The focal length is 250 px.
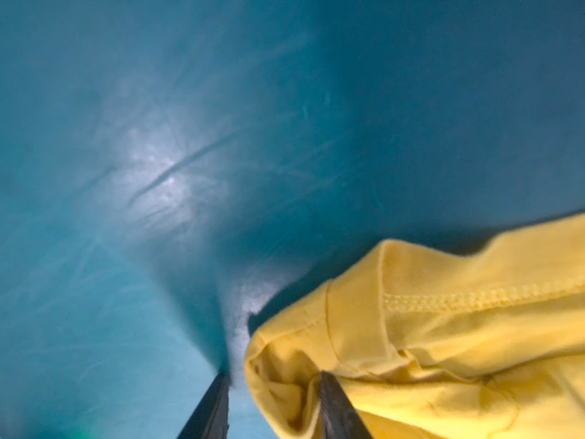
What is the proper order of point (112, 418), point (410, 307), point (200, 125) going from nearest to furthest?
point (200, 125)
point (410, 307)
point (112, 418)

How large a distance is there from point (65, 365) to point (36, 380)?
17 mm

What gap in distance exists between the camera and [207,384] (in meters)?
0.092

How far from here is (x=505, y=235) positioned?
7.1 centimetres

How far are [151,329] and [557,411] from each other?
14.1cm

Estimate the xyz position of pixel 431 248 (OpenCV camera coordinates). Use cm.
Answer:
(3.9, 0.8, 7.2)

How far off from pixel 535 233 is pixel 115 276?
117 mm

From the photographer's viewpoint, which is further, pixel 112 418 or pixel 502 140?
pixel 112 418

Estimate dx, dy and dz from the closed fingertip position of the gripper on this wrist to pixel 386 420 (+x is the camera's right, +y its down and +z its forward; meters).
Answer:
(0.044, 0.019, 0.004)

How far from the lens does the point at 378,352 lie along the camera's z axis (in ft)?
0.234

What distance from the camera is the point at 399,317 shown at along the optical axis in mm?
76

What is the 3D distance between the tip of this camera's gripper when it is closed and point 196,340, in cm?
3.2

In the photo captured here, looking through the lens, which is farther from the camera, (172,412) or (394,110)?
(172,412)

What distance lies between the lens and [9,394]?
0.088 meters

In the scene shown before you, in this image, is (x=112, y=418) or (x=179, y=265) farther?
(x=112, y=418)

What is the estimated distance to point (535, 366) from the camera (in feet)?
0.296

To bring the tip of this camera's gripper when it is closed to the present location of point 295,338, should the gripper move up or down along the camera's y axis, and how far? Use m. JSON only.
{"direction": "up", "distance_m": 0.020}

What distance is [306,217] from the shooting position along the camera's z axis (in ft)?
0.211

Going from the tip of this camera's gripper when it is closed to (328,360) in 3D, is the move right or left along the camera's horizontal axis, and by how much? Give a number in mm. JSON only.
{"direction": "right", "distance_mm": 19}

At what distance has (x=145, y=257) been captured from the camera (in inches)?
2.57

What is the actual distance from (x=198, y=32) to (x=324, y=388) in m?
0.096

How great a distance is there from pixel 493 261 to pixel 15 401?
182 mm

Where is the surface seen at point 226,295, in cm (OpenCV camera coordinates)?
(-2.0, 2.2, 7.4)

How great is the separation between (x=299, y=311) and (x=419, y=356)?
0.045 metres

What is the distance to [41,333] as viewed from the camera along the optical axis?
2.95 inches

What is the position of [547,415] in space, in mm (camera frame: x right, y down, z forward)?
(89, 64, 89)

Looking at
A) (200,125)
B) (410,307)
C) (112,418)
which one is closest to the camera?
(200,125)
